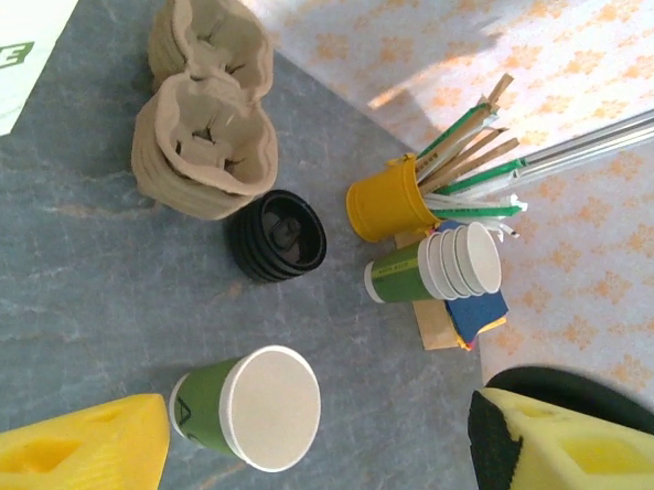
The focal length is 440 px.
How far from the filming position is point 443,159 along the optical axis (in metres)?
0.58

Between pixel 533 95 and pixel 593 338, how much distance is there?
0.42 m

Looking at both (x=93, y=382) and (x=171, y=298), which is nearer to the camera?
(x=93, y=382)

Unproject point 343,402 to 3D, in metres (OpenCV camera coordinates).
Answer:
(0.020, 0.190, 0.521)

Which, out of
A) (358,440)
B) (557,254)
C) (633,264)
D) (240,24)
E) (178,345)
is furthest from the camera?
(557,254)

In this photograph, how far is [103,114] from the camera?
38.5 centimetres

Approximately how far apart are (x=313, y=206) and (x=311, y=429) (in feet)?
1.00

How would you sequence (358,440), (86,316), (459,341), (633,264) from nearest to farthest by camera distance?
(86,316) → (358,440) → (459,341) → (633,264)

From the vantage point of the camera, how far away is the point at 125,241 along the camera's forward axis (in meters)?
0.37

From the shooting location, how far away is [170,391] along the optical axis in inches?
14.54

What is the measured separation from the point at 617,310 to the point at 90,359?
788 mm

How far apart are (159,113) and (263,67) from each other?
14.5 centimetres

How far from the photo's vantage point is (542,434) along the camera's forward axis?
0.07 m

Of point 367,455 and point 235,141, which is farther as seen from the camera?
point 367,455

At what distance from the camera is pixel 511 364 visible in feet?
2.72

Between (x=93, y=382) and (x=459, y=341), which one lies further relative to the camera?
(x=459, y=341)

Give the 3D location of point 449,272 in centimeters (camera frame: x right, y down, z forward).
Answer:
(14.3, 3.2, 51.3)

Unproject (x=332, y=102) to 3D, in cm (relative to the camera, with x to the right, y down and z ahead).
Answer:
(0.8, -21.6, 65.8)

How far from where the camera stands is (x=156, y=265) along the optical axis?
388mm

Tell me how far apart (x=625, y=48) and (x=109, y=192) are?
0.71 metres

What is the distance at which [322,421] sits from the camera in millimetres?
490

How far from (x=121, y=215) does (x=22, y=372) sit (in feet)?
0.48

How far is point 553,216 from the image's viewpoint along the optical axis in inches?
33.65
